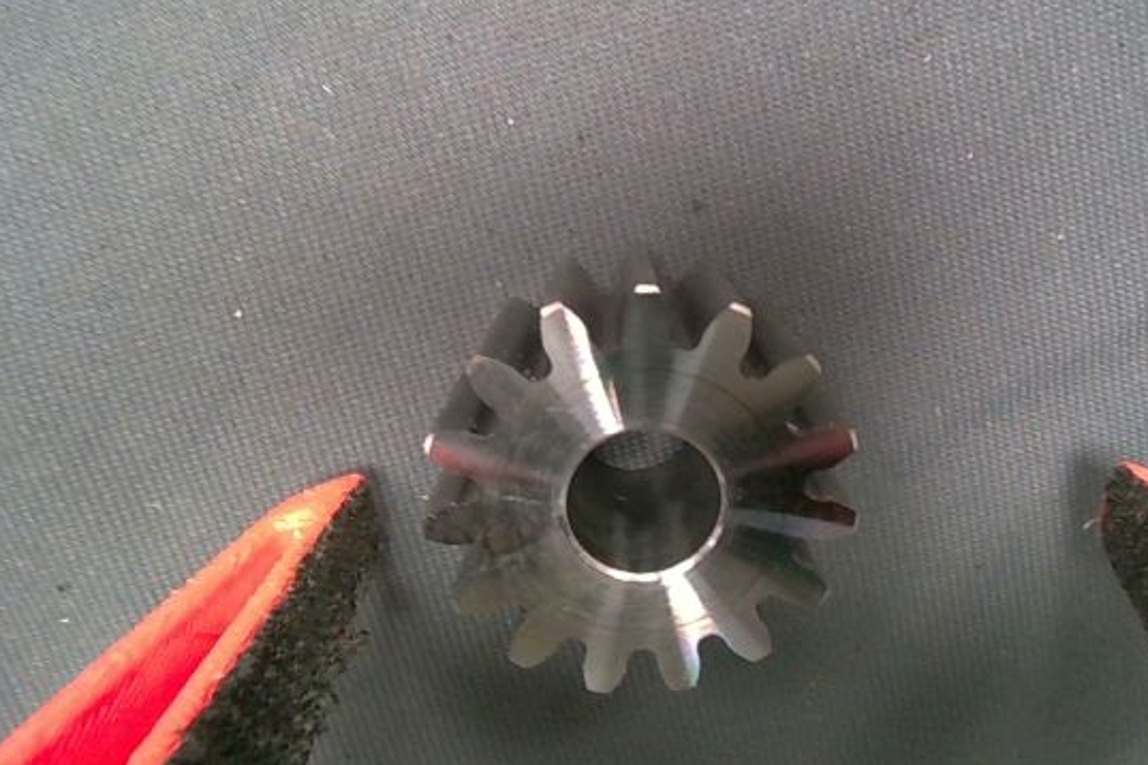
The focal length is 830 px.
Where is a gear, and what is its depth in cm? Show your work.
Pixel: (595, 392)
Edges: (481, 350), (764, 598)
Size in pixels = sqrt((764 - 481)^2 + (598 - 350)^2) = 376 px
Real size: about 3.7 cm
Depth = focal length * real size / size in pixels = 830 * 3.7 / 376 = 8.2 cm
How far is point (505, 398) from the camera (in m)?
0.075
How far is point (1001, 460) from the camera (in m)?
0.105
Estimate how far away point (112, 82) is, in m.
0.086
